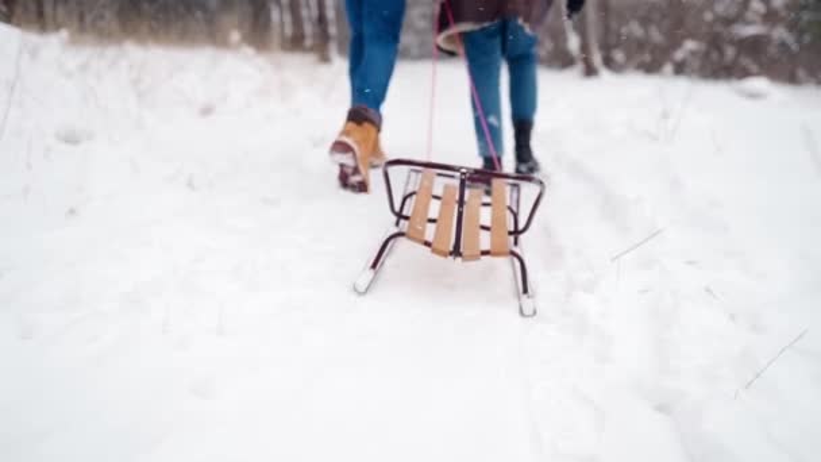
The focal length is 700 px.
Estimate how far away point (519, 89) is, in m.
2.32
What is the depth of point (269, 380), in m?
1.35
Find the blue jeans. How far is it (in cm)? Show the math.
Position in the image: (489, 76)
Endpoints: (498, 156), (504, 19)
Apparent span = √((504 - 498)² + (156 - 19)²) = 137 px
Physical span ≈ 43.2 cm
Depth = focal length · physical span / apparent span = 700 · 43.2 / 137 = 220.7 cm
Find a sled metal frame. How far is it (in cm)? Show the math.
Position in the image: (461, 208)
Endpoints: (389, 206), (527, 230)
Apparent span = √((527 - 389)² + (230 - 206)²) = 140 px
Physical span ≈ 33.4 cm
Depth = focal length · physical span / apparent span = 700 · 33.4 / 140 = 167.0 cm
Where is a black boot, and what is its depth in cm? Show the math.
Position in the image: (524, 147)
Endpoints: (520, 120), (528, 173)
Apparent span = √((528 - 520)² + (173 - 120)²) = 54 px
Physical span ≈ 17.6 cm
Depth = focal length · physical span / apparent span = 700 · 17.6 / 54 = 228.1 cm
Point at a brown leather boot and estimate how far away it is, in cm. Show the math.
Position in the image: (358, 149)
Endpoints: (351, 189), (365, 107)
Apparent span = √((365 - 351)² + (189 - 107)²) = 83 px
Physical span ≈ 23.4 cm
Depth = focal length · physical span / apparent span = 700 · 23.4 / 83 = 197.3 cm
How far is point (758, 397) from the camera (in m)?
1.31
